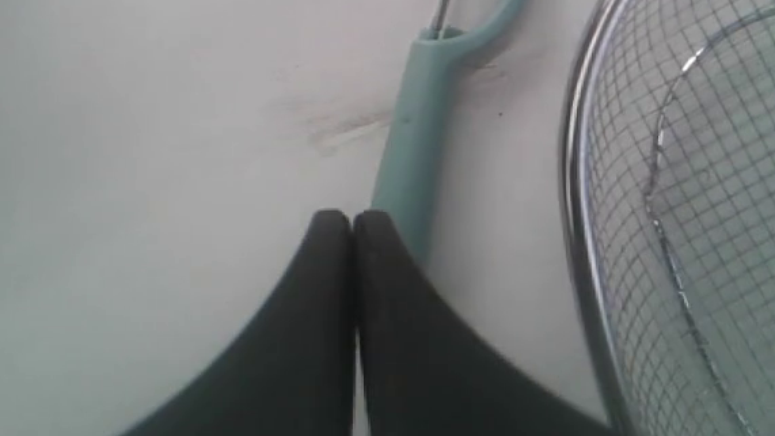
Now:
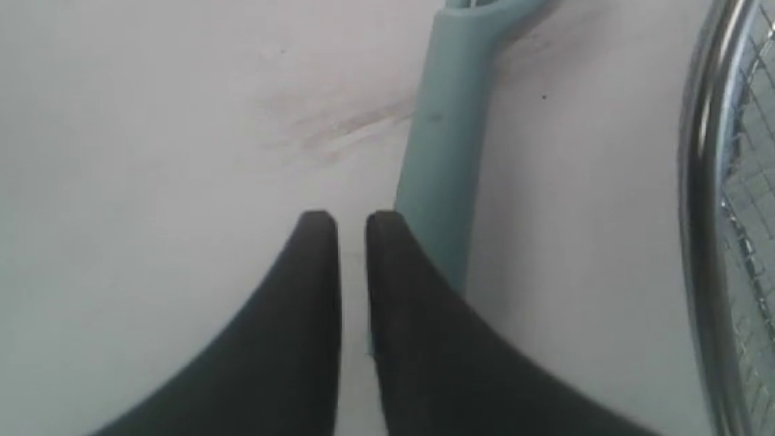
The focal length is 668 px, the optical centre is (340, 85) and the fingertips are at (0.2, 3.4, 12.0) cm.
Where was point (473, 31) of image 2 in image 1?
[438, 57]
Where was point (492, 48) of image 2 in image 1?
[453, 71]
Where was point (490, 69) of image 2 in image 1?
[454, 89]
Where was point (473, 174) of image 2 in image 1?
[434, 166]
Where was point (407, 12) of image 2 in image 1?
[391, 41]
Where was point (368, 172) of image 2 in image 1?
[359, 163]
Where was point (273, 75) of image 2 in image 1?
[288, 85]
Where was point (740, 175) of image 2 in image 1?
[659, 187]
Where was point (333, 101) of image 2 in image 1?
[333, 106]
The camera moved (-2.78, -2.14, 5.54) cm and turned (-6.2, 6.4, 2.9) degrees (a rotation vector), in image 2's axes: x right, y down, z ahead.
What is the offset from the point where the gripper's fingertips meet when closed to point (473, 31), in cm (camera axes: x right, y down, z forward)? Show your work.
In image 1: (438, 57)
Lens distortion: small
Without the rotation = (438, 57) rotated by (6.2, -6.4, -2.9) degrees = (360, -18)
Parallax in x = 360 − 473 = -113 px
Pixels from centre = 360 − 340 = 20 px
Depth = (focal length × move right − pixels from centre × move ahead) ÷ parallax = (668 × (-2.78) − 20 × 5.54) ÷ (-113) = (-1857.04 − 110.8) ÷ (-113) = -1967.84 ÷ (-113) = 17.4 cm
Right of the camera = (x − centre x) × depth ÷ focal length = (473 − 340) × 17.4 ÷ 668 = 3.5 cm
Down from the camera = (y − centre y) × depth ÷ focal length = (31 − 85) × 17.4 ÷ 668 = -1.4 cm
From the fingertips = (right, down, depth) − fingertips = (3.5, -1.4, 17.4) − (0.2, 3.4, 12.0) = (3.3, -4.8, 5.4) cm
Is that point where the fingertips would close? no
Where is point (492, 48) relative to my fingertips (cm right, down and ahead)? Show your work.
In image 1: (453, 71)
Lens distortion: small
Without the rotation = (453, 71) rotated by (6.2, -6.4, -2.9) degrees = (375, -5)
Parallax in x = 375 − 492 = -117 px
Pixels from centre = 375 − 340 = 35 px
Depth = (focal length × move right − pixels from centre × move ahead) ÷ parallax = (668 × (-2.78) − 35 × 5.54) ÷ (-117) = (-1857.04 − 193.9) ÷ (-117) = -2050.94 ÷ (-117) = 17.5 cm
Right of the camera = (x − centre x) × depth ÷ focal length = (492 − 340) × 17.5 ÷ 668 = 4.0 cm
Down from the camera = (y − centre y) × depth ÷ focal length = (48 − 85) × 17.5 ÷ 668 = -1.0 cm
From the fingertips = (right, down, depth) − fingertips = (4.0, -1.0, 17.5) − (0.2, 3.4, 12.0) = (3.8, -4.4, 5.5) cm
Is that point where the fingertips would close? no
